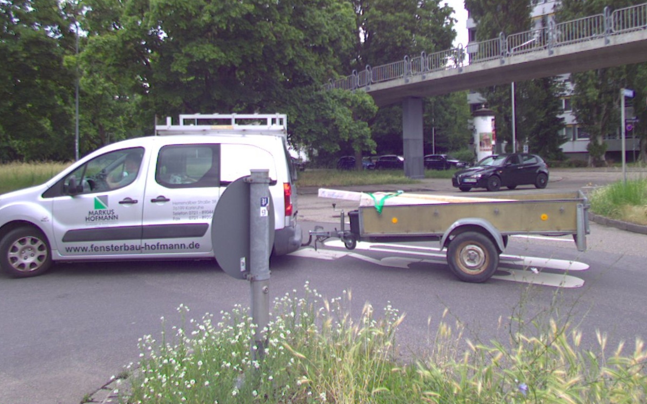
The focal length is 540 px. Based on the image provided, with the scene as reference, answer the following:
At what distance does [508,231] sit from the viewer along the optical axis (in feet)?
19.5

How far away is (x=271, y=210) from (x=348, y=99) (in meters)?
20.4

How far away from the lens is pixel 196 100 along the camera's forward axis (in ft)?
77.5

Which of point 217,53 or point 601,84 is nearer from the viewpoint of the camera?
point 217,53

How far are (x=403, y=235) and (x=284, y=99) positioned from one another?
17717mm

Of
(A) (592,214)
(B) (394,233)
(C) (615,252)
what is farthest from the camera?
(C) (615,252)

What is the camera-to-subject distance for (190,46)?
18864 mm

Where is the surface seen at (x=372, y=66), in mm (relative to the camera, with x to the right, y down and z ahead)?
(3177, -8618, 35040)

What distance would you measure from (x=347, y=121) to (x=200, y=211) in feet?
61.5

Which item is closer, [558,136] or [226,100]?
[226,100]

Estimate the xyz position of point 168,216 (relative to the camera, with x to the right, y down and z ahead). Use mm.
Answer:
(-1904, 175, 6708)

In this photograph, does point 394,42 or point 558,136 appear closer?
point 394,42

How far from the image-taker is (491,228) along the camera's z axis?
6.16 m

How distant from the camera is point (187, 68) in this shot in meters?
20.0

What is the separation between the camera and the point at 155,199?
6671 millimetres

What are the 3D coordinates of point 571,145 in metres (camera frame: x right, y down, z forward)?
(25.59, -5.69, 55.89)

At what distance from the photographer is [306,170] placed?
6770 mm

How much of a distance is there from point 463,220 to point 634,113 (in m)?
52.2

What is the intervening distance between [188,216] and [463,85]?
72.7 feet

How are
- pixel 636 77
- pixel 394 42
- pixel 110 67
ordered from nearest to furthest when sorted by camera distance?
pixel 110 67 → pixel 394 42 → pixel 636 77

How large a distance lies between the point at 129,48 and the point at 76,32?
620 cm

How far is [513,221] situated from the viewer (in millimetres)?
6087

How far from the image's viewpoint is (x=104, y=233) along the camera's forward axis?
6677 mm
